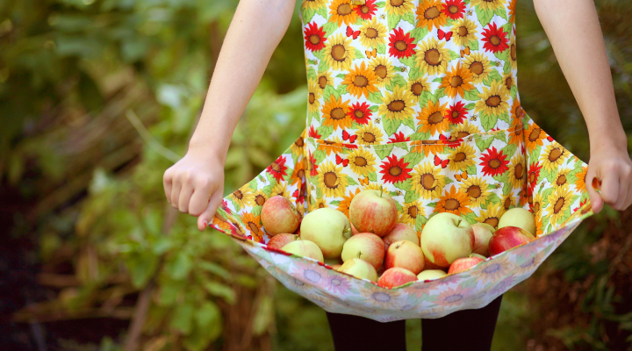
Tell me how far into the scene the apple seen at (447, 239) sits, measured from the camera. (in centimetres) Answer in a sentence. Looking through the camera, the apple seen at (447, 239) is about 88.2 centimetres away.
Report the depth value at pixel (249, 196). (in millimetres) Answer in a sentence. Looking through the camera, pixel (249, 196) is about 954 millimetres away.
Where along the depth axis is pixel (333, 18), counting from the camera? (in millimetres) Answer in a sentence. Pixel (333, 18) is at a depth of 944 millimetres.
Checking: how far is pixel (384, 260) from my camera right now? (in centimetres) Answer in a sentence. Along the camera's viewing axis, pixel (384, 260) is 93.4 centimetres out.
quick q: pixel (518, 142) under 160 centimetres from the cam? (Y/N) Y
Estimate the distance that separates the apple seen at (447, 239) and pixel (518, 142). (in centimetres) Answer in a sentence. The apple seen at (447, 239) and pixel (518, 142) sit about 19.9 centimetres from each other.
